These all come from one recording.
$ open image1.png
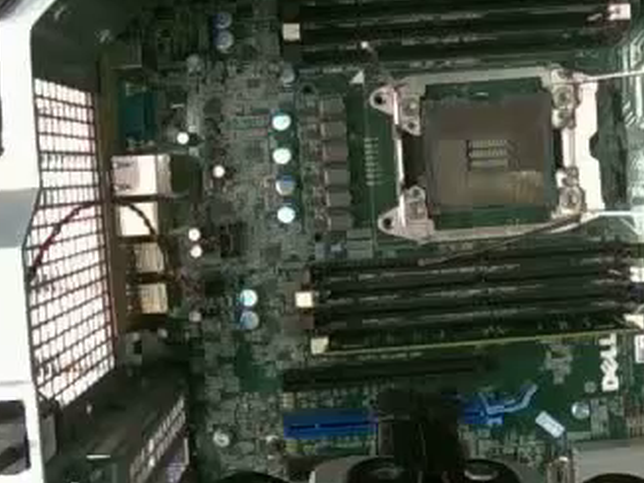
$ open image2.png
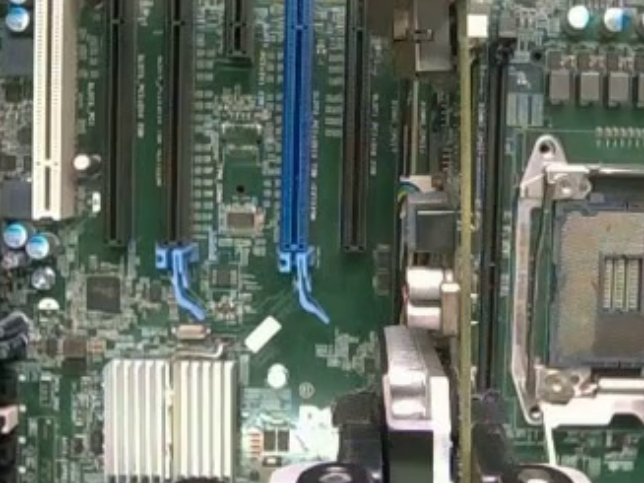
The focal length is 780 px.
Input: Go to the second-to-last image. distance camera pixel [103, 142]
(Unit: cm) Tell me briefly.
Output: Its depth is about 32.3 cm.
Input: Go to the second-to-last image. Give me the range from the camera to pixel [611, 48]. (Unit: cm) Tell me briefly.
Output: Depth: 33.8 cm.
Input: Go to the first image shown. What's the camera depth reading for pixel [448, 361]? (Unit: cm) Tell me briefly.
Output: 35.5 cm from the camera.
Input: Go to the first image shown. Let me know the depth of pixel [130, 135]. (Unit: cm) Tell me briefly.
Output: Roughly 34.6 cm from the viewpoint.
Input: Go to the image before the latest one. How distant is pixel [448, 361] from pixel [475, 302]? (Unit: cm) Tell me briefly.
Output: approx 3.0 cm
